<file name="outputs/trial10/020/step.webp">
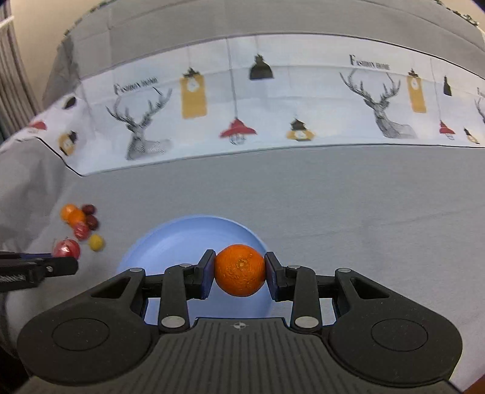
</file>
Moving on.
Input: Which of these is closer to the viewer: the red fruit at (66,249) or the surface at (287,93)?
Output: the red fruit at (66,249)
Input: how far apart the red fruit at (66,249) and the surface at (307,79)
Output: 0.566 m
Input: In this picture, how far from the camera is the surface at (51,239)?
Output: 0.339 m
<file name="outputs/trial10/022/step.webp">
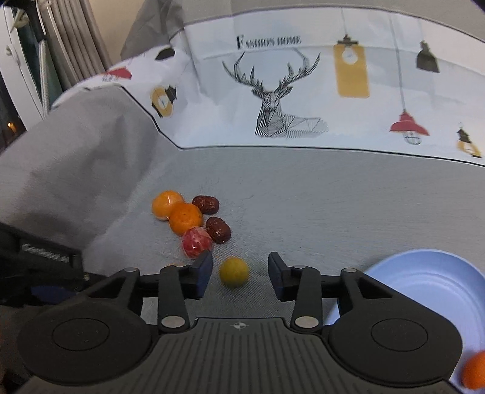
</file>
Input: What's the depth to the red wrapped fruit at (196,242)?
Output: 0.218 m
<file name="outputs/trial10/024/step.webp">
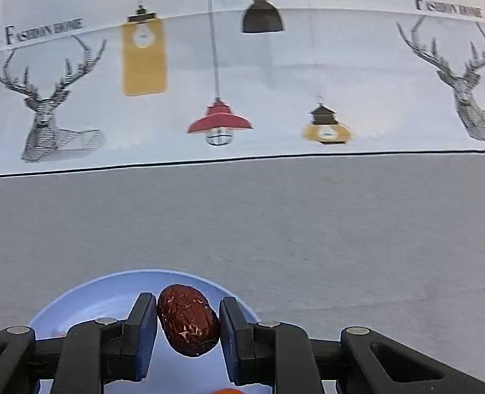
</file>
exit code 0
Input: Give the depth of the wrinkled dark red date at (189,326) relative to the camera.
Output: 0.128 m
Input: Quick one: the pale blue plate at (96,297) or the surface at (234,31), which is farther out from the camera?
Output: the surface at (234,31)
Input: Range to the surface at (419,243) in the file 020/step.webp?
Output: 0.256 m
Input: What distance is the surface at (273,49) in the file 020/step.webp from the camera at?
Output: 0.452 m
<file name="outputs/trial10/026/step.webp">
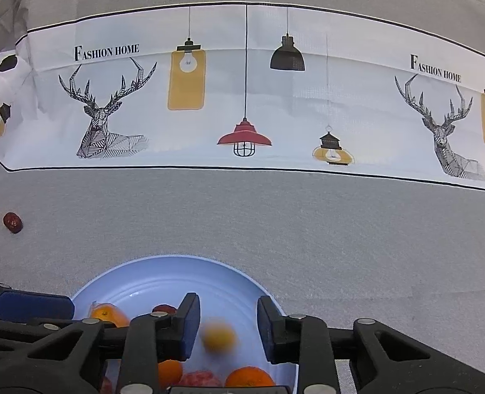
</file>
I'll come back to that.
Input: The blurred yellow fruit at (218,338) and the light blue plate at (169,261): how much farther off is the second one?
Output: 0.041 m
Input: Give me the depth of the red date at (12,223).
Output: 0.316 m
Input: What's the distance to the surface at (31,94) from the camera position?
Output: 0.497 m
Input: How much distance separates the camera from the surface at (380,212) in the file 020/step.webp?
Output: 0.308 m
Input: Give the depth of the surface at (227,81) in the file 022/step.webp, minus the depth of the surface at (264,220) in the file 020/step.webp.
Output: 0.094 m
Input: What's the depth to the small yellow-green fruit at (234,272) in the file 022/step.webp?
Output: 0.195 m
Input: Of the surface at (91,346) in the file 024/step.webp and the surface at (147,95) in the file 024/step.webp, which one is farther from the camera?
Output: the surface at (147,95) in the file 024/step.webp
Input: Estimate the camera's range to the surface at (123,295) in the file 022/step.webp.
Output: 0.066 m
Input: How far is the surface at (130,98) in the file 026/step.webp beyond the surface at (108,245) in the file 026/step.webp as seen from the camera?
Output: 0.185 m
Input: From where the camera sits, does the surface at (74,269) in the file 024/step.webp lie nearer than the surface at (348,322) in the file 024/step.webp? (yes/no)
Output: no
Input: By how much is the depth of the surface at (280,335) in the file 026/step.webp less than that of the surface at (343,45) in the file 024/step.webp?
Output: 0.431 m
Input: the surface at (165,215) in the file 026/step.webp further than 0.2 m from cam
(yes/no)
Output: yes
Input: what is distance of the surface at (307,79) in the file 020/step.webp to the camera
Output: 0.472 m
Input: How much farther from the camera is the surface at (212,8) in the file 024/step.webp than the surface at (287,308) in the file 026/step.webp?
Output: 0.248 m
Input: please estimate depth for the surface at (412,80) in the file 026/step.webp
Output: 0.493 m
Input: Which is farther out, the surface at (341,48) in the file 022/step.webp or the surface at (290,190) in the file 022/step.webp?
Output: the surface at (341,48) in the file 022/step.webp
